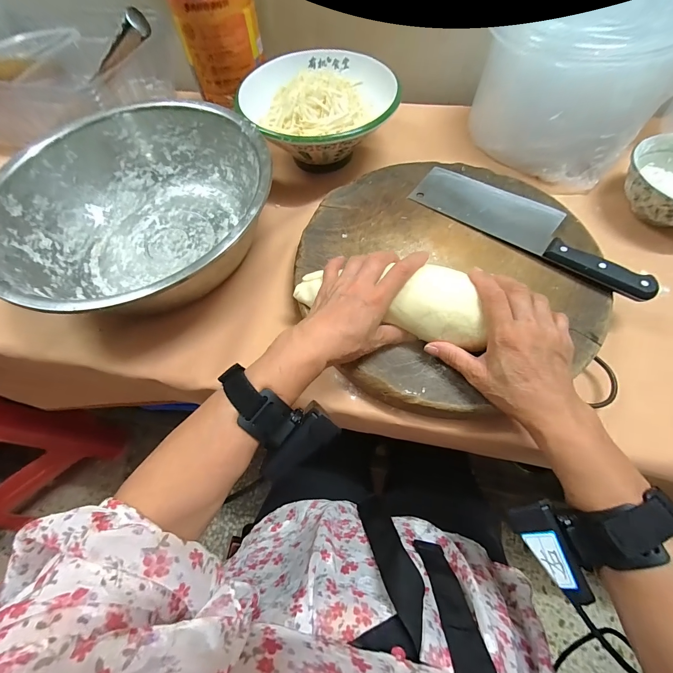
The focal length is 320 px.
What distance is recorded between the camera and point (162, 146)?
19.49 inches

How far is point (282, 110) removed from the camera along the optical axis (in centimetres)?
45.5

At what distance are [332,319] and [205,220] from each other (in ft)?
1.09

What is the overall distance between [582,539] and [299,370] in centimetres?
24.8

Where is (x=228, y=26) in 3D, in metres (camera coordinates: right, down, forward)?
(-0.160, -0.458, 0.474)

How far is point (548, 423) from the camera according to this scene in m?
0.26

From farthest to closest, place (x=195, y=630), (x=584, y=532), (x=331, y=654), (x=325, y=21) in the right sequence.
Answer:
1. (x=325, y=21)
2. (x=584, y=532)
3. (x=331, y=654)
4. (x=195, y=630)

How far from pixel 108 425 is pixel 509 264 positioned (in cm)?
112.0

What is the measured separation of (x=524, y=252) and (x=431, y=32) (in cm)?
53.5

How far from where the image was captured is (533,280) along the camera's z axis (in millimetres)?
368

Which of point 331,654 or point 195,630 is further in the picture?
point 331,654

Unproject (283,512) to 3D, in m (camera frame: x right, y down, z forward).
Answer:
(-0.073, 0.242, 0.441)

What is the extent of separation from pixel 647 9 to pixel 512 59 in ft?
0.48

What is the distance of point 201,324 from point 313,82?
370 millimetres

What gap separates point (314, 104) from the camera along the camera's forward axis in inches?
17.71

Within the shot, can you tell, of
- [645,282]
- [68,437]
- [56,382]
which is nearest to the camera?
[645,282]

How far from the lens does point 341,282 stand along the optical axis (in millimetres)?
311

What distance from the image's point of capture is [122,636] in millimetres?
146

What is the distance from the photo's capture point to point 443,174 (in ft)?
1.49

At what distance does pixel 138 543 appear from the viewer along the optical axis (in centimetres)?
19.1

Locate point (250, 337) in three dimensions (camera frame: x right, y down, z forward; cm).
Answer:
(-10.6, 0.1, 39.6)

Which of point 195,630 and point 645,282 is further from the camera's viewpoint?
point 645,282

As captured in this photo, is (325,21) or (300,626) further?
(325,21)
